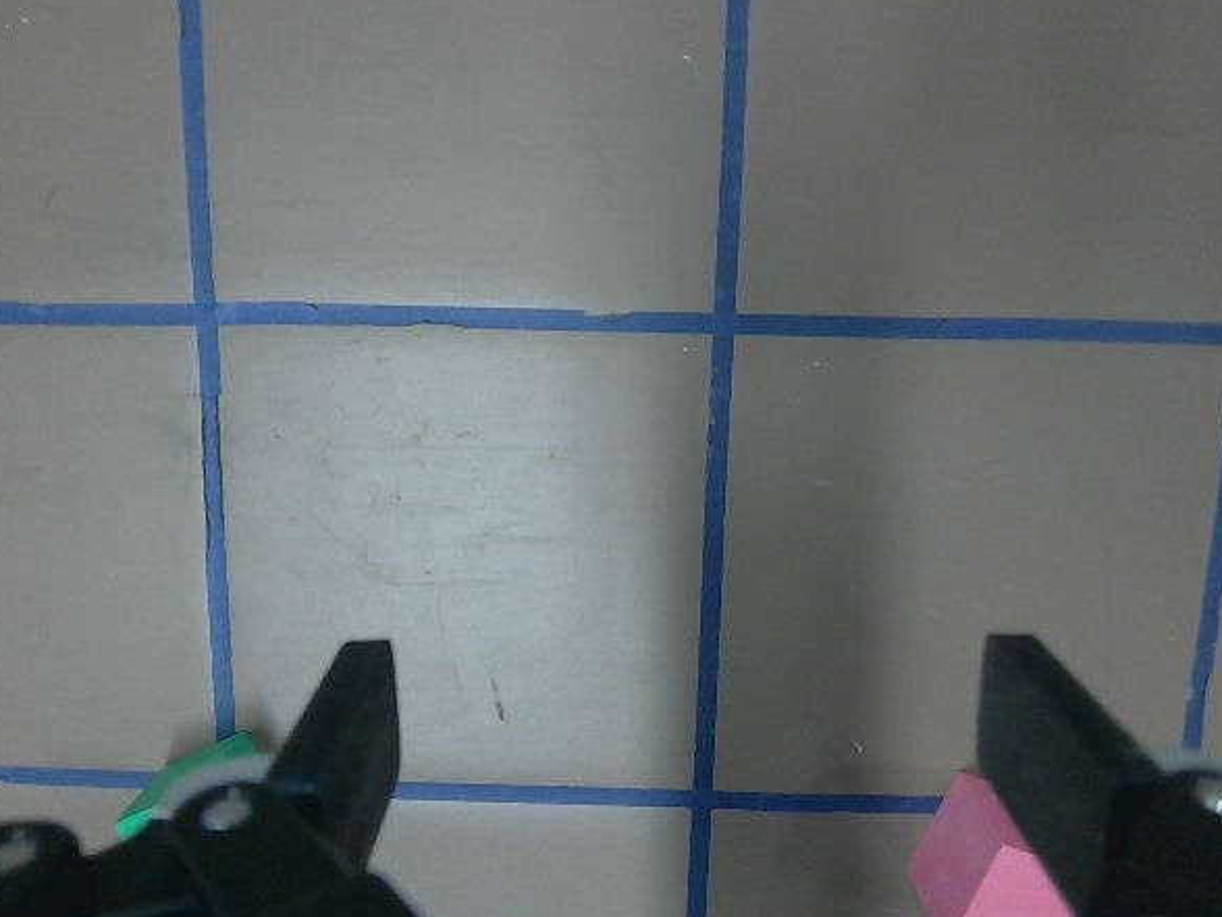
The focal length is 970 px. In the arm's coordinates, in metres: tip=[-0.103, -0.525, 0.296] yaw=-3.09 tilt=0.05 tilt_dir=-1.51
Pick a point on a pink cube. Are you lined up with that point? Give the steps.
Pink cube: at (977, 872)
Where the gripper would land: (657, 404)
Offset right in the image ≈ 0.141 m
Offset up in the image ≈ -0.206 m
Image right, in the arm's axes = (cos(yaw), sin(yaw)) = (cos(-3.09), sin(-3.09)) = (-0.999, -0.052)
Image up, in the arm's axes = (-sin(yaw), cos(yaw)) = (0.052, -0.999)
Move = offset right * image right + offset up * image up = 0.141 * (-0.999, -0.052) + (-0.206) * (0.052, -0.999) = (-0.152, 0.198) m
Target = tip + move = (-0.103, -0.525) + (-0.152, 0.198) = (-0.255, -0.327) m
Distance to move = sqrt((-0.152)^2 + 0.198^2) = 0.250 m
Lined up (within 0.02 m)? 0.250 >= 0.02, so no
